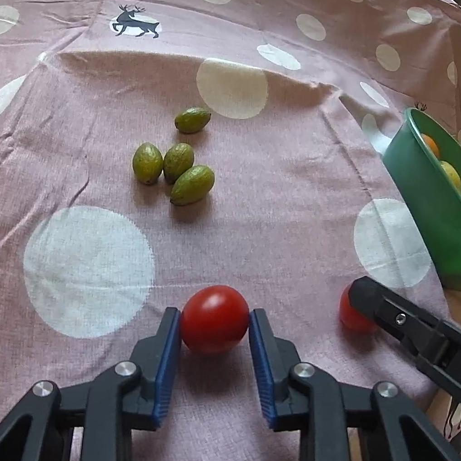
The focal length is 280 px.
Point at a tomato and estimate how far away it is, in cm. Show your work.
Position in the image: (213, 322)
Edges: (180, 319), (248, 319)
Span in pixels = 248 - 180 = 68 px
Real span ≈ 2.8 cm
Distance = focal length · real span / span in pixels = 280 · 2.8 / 68 = 11.5 cm
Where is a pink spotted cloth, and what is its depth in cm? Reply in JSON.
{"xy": [14, 254], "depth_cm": 10.3}
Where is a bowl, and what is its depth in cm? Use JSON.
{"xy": [448, 233], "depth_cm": 15.8}
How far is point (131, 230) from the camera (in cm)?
14.4
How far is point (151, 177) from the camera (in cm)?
15.1
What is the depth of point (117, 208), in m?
0.147
